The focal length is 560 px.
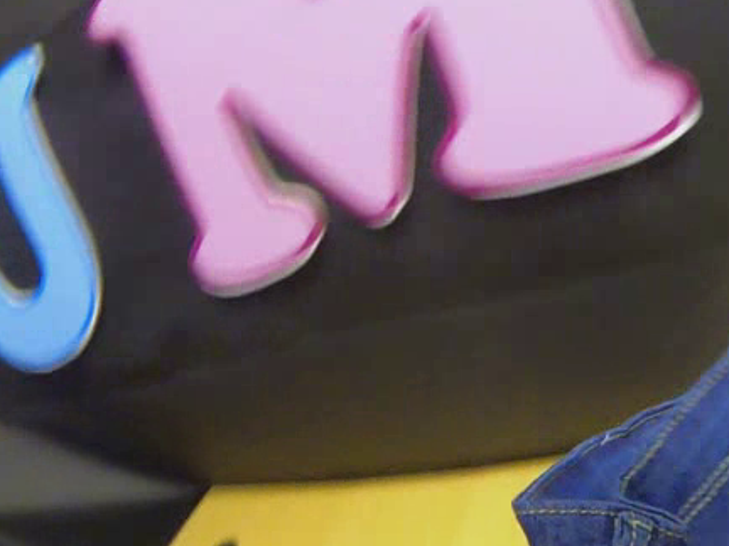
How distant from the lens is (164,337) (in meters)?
0.555

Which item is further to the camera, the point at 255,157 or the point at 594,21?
the point at 255,157

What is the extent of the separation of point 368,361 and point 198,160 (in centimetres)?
24.1

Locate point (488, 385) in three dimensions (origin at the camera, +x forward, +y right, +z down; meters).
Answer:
(0.443, 0.104, 0.109)

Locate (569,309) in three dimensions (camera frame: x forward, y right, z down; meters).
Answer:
(0.385, 0.154, 0.031)

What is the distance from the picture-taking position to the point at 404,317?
43.7 cm

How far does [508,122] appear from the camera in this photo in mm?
318

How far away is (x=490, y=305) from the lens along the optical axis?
406 millimetres

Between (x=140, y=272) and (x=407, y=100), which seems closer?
(x=407, y=100)

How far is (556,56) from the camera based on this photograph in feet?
0.954

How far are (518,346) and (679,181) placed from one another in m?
0.194

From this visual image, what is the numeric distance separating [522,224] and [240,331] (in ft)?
0.944

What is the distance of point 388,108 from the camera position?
0.339m

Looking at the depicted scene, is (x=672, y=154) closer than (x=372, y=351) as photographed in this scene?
Yes

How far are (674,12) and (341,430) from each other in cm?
50.0

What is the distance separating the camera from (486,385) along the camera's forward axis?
17.46 inches

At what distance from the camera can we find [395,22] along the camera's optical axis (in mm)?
308

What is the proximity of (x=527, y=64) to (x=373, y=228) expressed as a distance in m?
0.168

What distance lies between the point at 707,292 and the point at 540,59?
0.758 feet

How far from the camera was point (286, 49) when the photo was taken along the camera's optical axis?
34.0 centimetres

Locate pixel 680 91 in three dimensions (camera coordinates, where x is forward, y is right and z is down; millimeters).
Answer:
(279, 183, -137)
